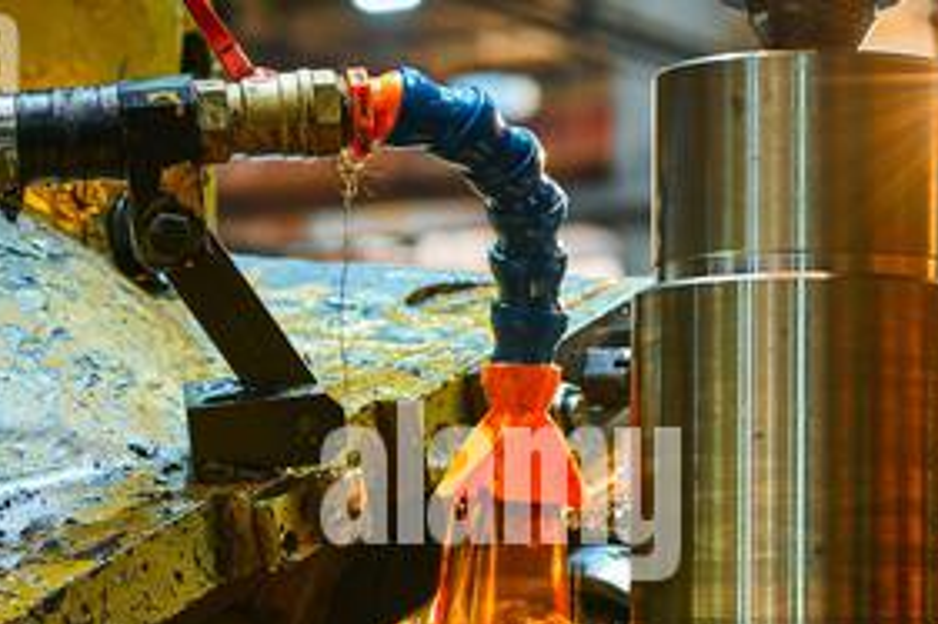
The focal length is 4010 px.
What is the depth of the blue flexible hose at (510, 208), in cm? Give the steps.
Endpoints: (404, 68), (549, 363)
Real size ≈ 10.7 cm
Apparent size = √((549 - 404)² + (363 - 68)²) = 329 px
Depth = focal length · real size / apparent size = 4010 · 10.7 / 329 = 130.4 cm
